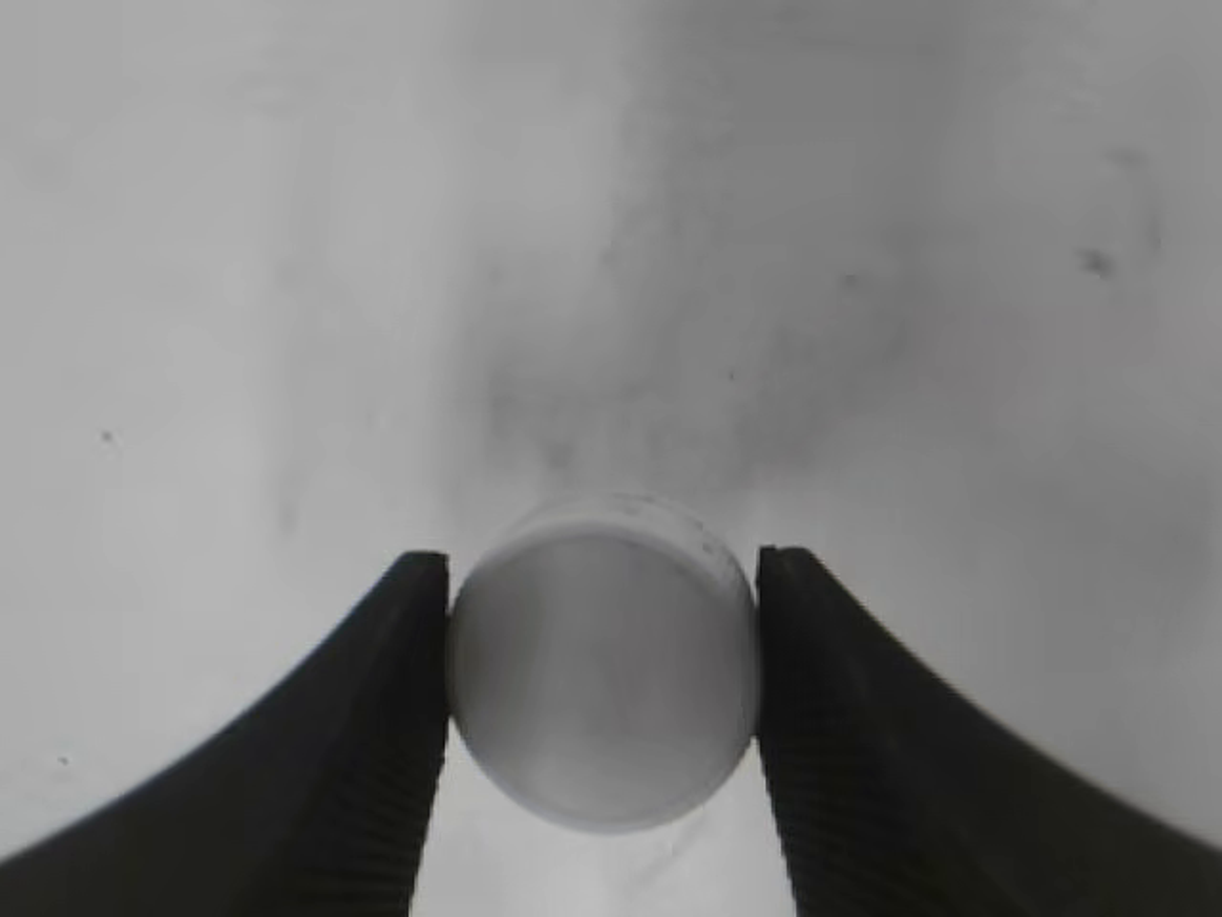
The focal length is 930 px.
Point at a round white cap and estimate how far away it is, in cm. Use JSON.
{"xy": [606, 660], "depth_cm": 10.4}
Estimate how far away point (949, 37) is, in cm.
12.8
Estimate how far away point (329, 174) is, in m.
0.14
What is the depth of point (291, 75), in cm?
13.8
